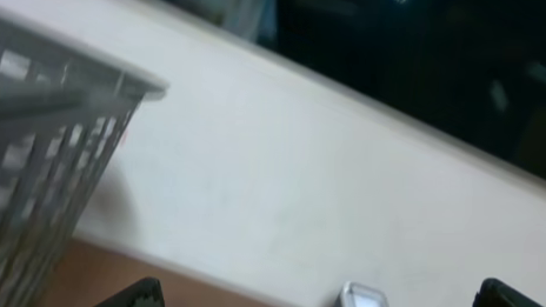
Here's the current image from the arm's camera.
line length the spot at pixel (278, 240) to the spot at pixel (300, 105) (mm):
228
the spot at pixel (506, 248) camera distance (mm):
648
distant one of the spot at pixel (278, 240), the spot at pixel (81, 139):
spot at pixel (278, 240)
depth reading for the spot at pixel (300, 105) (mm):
608
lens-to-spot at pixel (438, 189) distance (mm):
631
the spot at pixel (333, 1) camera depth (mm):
583
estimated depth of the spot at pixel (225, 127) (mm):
614
